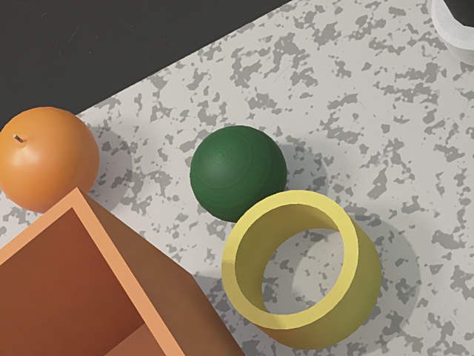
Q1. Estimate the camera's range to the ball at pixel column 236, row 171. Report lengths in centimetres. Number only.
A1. 104.5

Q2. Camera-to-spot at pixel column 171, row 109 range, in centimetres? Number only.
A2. 116.0

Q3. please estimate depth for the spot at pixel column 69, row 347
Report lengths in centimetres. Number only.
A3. 107.0

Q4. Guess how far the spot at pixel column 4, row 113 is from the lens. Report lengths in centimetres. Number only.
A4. 200.5

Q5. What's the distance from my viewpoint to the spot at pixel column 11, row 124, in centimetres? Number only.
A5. 112.8

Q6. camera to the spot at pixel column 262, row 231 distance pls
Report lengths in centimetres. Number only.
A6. 105.7

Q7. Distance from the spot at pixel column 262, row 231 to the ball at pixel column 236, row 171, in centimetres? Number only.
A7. 4.5

